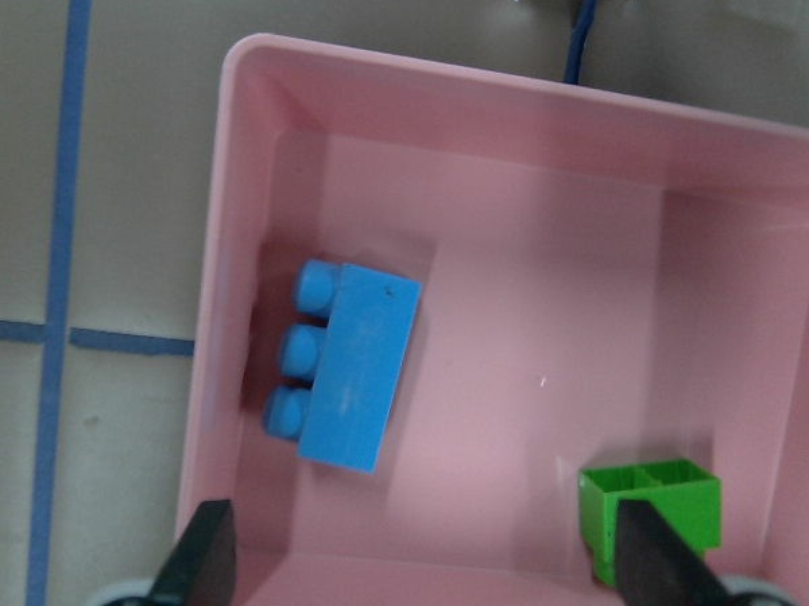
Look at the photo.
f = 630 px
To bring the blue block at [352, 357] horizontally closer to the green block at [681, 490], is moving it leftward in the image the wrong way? yes
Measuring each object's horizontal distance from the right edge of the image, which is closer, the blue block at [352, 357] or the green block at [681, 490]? the green block
